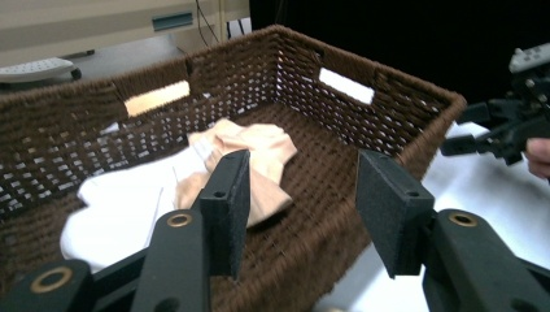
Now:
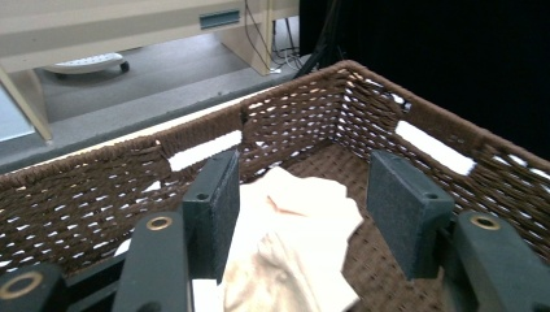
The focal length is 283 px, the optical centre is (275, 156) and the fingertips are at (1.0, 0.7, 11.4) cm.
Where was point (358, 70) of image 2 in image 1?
[286, 33]
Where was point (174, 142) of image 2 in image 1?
[128, 85]
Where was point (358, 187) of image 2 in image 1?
[295, 132]
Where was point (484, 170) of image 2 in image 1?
[381, 95]
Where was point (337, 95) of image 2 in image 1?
[272, 56]
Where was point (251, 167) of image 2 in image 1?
[200, 116]
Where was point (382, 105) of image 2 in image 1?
[305, 59]
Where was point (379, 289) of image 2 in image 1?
[310, 197]
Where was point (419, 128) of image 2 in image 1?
[334, 71]
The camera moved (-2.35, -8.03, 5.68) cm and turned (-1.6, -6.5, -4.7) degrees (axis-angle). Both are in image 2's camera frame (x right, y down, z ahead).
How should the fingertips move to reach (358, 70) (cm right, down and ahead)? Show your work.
Same point in image 1: (286, 33)
Lens distortion: small
With the camera's turn undone = (286, 33) rotated by (1.6, 6.5, 4.7) degrees = (329, 24)
Parallax in y = 24 - 70 = -46 px
Pixels from centre = 24 - 156 = -132 px
Depth = (focal length * move down - pixels from centre * move ahead) / parallax = (283 * (-8.03) - (-132) * 5.68) / (-46) = (-2272.49 - (-749.76)) / (-46) = -1522.73 / (-46) = 33.1 cm
Right of the camera = (x - centre x) * depth / focal length = (358 - 275) * 33.1 / 283 = 9.7 cm
Down from the camera = (y - centre y) * depth / focal length = (70 - 156) * 33.1 / 283 = -10.1 cm
From the fingertips = (right, down, depth) - fingertips = (9.7, -10.1, 33.1) - (1.0, 0.7, 11.4) = (8.7, -10.8, 21.7) cm
Between the fingers? no
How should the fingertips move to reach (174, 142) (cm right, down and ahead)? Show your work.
Same point in image 1: (128, 85)
Lens distortion: small
With the camera's turn undone = (128, 85) rotated by (1.6, 6.5, 4.7) degrees = (172, 70)
Parallax in y = 70 - 142 = -72 px
Pixels from centre = 70 - 156 = -86 px
Depth = (focal length * move down - pixels from centre * move ahead) / parallax = (283 * (-8.03) - (-86) * 5.68) / (-72) = (-2272.49 - (-488.48)) / (-72) = -1784.01 / (-72) = 24.8 cm
Right of the camera = (x - centre x) * depth / focal length = (174 - 275) * 24.8 / 283 = -8.9 cm
Down from the camera = (y - centre y) * depth / focal length = (142 - 156) * 24.8 / 283 = -1.2 cm
From the fingertips = (right, down, depth) - fingertips = (-8.9, -1.2, 24.8) - (1.0, 0.7, 11.4) = (-9.9, -1.9, 13.4) cm
Between the fingers? no
